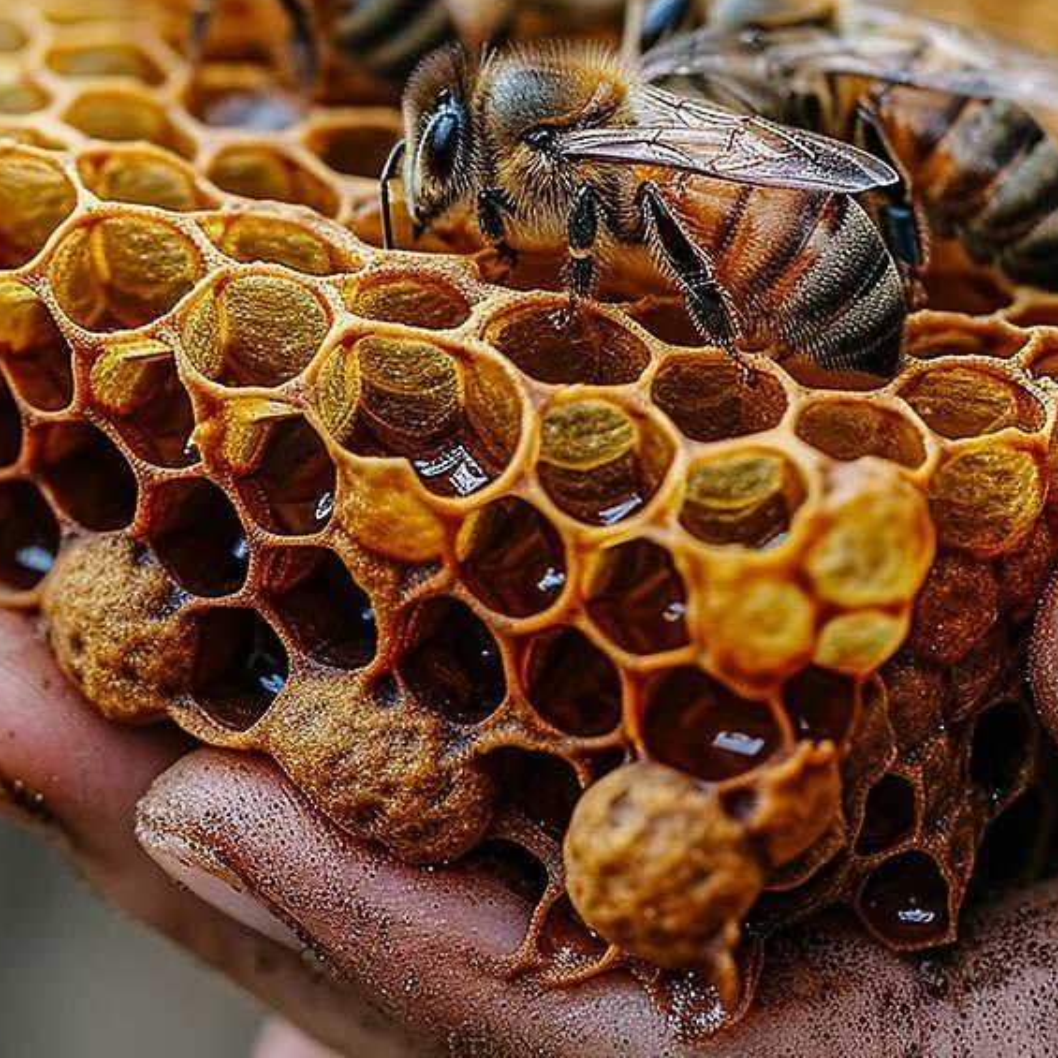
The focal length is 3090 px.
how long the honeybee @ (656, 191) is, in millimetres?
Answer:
14 millimetres
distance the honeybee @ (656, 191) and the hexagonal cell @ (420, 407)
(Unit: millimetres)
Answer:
9 millimetres
